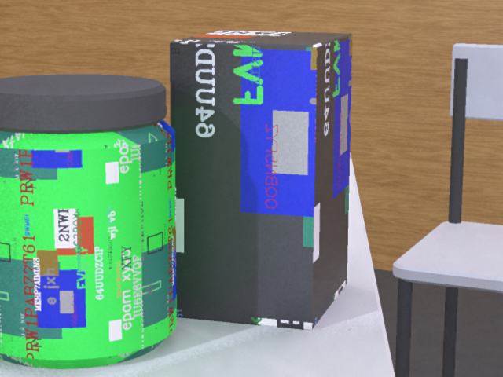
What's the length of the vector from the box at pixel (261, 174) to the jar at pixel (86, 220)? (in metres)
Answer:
0.09m
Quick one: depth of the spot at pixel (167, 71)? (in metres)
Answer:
4.04m
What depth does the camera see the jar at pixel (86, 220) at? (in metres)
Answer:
0.44m
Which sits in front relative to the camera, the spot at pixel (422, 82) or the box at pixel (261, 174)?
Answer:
the box at pixel (261, 174)
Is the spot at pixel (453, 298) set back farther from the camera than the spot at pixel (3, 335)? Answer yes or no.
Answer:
yes
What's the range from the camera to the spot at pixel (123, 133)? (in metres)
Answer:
0.45m
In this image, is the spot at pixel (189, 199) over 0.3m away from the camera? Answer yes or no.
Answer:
yes
